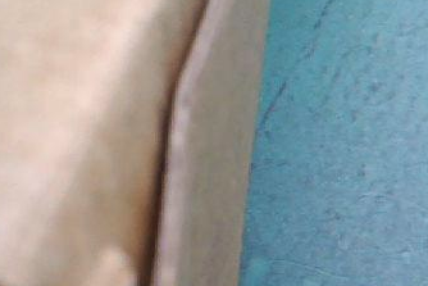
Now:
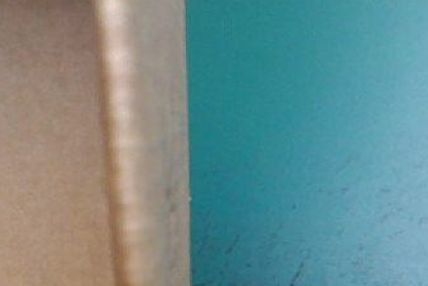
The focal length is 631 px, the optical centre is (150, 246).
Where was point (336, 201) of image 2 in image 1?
out of view
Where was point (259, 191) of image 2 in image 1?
out of view
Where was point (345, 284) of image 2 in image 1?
[400, 0]
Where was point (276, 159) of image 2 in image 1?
out of view
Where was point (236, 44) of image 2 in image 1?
out of view
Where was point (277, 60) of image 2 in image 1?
out of view
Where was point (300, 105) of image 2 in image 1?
out of view
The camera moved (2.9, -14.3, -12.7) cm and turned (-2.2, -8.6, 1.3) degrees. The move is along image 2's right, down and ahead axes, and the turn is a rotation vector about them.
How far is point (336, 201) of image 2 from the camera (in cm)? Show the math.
Same point in image 1: out of view, so can't triangulate
Depth ~ 39.8 cm
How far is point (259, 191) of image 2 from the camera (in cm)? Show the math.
Same point in image 1: out of view, so can't triangulate
Depth ~ 42.1 cm
